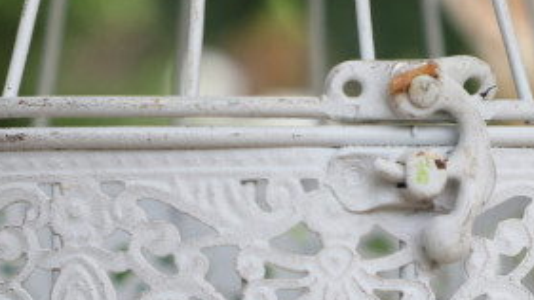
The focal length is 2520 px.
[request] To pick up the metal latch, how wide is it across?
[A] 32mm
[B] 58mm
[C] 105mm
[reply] [A] 32mm
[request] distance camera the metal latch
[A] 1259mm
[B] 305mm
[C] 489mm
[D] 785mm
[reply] [C] 489mm
